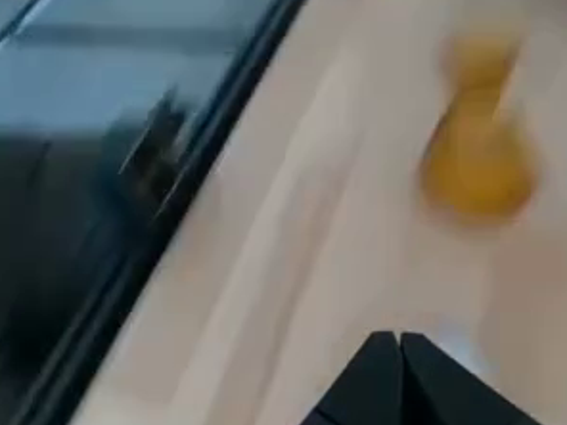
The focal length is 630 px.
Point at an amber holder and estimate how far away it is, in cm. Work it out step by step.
Pixel: (477, 163)
Edges: (463, 38), (482, 223)
Span in pixels = √((482 - 463)² + (223 - 38)²) = 186 px
Physical span ≈ 9.9 cm
Distance = focal length · physical span / span in pixels = 630 · 9.9 / 186 = 33.5 cm
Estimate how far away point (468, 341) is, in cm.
30.6
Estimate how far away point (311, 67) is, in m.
0.462
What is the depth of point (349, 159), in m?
0.395
